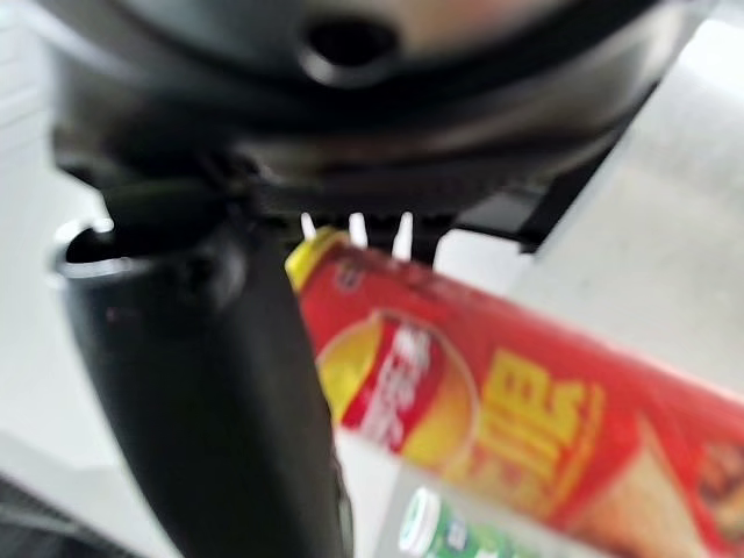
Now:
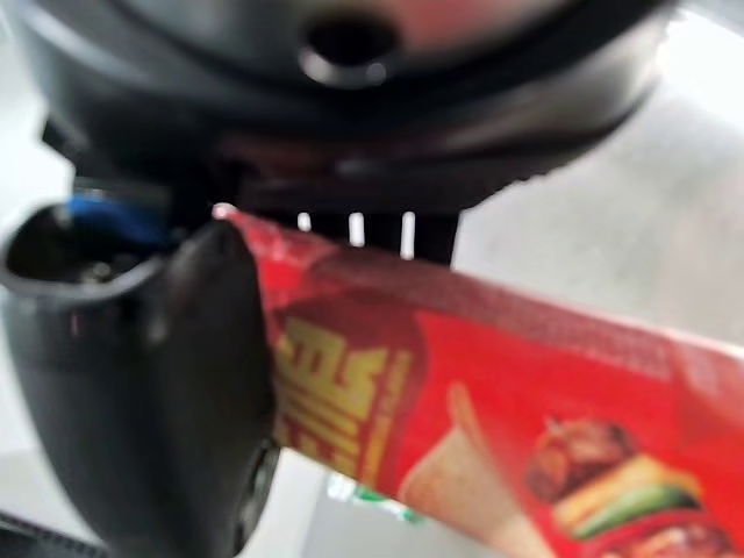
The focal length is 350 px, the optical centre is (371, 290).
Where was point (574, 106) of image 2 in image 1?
on the gripper
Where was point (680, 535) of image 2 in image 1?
out of view
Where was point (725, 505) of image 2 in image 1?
out of view
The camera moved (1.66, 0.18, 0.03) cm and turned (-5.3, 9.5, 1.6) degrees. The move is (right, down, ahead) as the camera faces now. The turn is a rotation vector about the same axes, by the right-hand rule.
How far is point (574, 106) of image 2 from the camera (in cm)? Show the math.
In image 1: it moves with the camera, so can't triangulate
Estimated depth ≈ 5.3 cm
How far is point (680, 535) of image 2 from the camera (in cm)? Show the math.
In image 1: out of view, so can't triangulate
Estimated depth ≈ 7.5 cm
